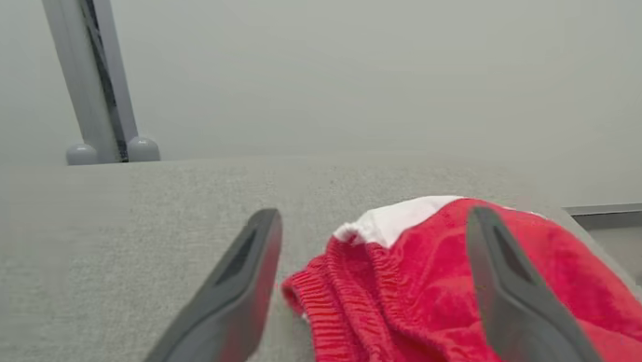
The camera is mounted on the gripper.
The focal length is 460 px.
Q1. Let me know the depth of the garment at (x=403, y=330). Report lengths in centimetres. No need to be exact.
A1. Around 17 centimetres

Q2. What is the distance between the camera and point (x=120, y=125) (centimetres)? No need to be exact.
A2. Around 65 centimetres

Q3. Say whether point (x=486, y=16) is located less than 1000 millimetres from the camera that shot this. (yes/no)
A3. Yes

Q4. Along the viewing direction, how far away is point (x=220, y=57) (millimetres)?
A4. Around 609 millimetres

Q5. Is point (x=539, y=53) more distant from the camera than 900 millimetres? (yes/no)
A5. No

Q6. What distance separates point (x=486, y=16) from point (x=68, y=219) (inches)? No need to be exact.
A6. Around 22 inches

